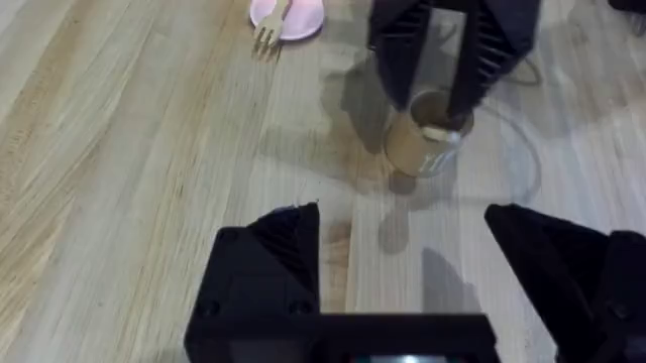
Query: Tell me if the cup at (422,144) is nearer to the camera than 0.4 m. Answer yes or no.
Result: Yes
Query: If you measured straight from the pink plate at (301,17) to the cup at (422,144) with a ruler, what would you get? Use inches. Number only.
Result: 8
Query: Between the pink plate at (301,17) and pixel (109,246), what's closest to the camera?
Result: pixel (109,246)
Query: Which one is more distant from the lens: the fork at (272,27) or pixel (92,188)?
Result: fork at (272,27)
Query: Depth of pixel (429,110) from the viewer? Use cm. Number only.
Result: 32
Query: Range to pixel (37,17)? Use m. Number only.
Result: 0.39
